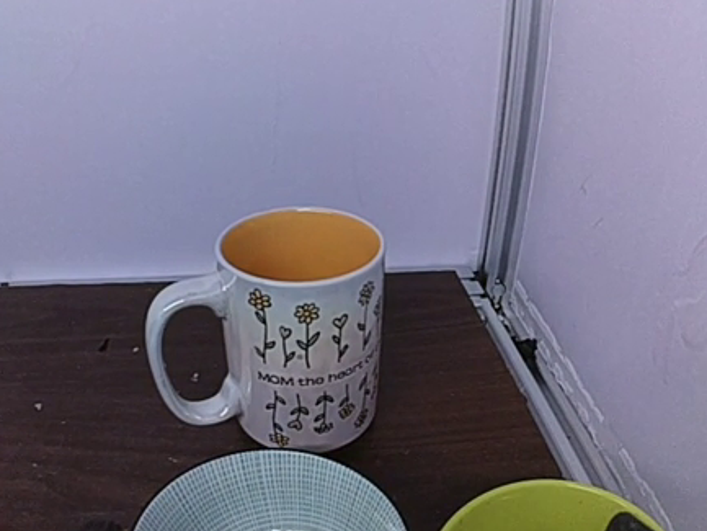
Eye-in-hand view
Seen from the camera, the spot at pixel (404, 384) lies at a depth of 36.6 cm.
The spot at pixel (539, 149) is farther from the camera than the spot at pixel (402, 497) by 17.1 cm.
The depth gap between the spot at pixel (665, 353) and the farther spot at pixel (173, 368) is 8.0 cm.
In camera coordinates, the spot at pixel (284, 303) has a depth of 24.9 cm.
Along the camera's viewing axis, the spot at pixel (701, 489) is 24.7 cm out.
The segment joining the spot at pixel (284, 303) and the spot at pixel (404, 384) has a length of 14.8 cm.
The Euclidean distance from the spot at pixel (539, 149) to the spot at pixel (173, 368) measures 34.5 cm.
